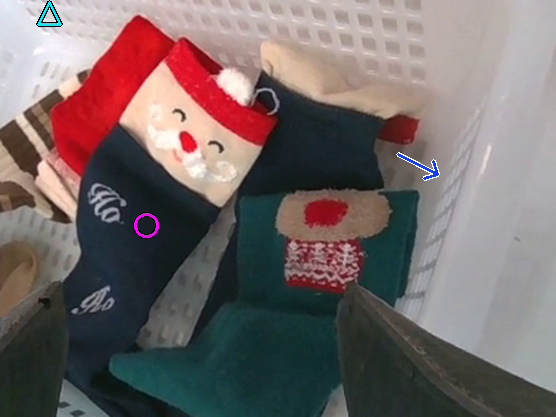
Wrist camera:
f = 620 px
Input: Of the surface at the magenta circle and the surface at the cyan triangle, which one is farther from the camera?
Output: The surface at the cyan triangle.
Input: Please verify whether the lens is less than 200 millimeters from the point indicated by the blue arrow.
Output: No.
